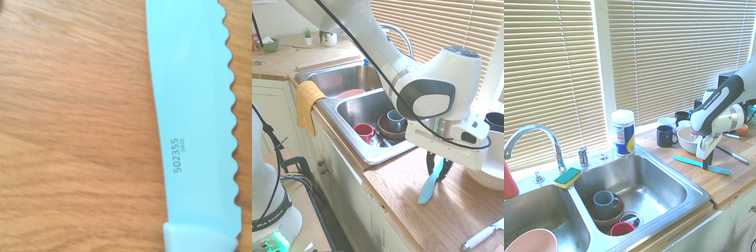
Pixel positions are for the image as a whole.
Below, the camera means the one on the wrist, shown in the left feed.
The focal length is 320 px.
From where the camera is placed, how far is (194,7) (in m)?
0.143

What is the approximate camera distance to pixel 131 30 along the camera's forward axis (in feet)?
0.477

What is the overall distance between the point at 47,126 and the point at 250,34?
0.331 ft

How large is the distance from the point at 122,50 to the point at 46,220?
8.4 centimetres

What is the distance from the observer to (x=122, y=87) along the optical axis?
0.475 ft

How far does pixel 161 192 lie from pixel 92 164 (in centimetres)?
3.3

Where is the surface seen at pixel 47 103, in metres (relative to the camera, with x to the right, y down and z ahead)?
(-0.036, -0.010, 0.144)

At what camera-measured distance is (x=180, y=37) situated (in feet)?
0.469

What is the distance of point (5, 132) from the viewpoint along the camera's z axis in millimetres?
143

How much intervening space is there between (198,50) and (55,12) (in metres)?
0.066

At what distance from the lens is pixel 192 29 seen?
0.143 metres

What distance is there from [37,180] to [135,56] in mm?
71

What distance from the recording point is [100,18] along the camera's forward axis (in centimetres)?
14.5

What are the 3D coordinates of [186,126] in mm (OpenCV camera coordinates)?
(27, 0, 142)

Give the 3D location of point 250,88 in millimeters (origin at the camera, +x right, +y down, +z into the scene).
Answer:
(56, -17, 146)

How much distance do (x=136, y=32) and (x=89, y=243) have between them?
9.8cm

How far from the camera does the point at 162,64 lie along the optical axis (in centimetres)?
14.3

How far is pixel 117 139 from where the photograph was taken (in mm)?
145
